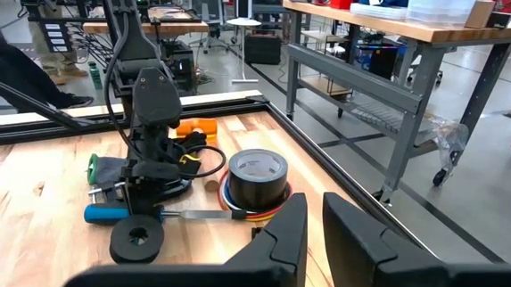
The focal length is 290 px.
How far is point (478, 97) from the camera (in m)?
1.641
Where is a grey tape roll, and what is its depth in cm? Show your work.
Position in the image: (259, 166)
Endpoints: (228, 180), (286, 180)
Size in the image = 286 - 228 = 58 px
True size ~ 10.0 cm
Distance = focal length * true size / size in the image = 290 * 10.0 / 58 = 50.0 cm
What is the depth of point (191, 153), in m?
0.627
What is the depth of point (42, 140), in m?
0.690
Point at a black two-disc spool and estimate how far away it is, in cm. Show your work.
Position in the image: (137, 234)
Endpoints: (111, 239), (163, 239)
Size in the image = 163 - 111 = 52 px
True size ~ 7.3 cm
Distance = focal length * true size / size in the image = 290 * 7.3 / 52 = 40.7 cm
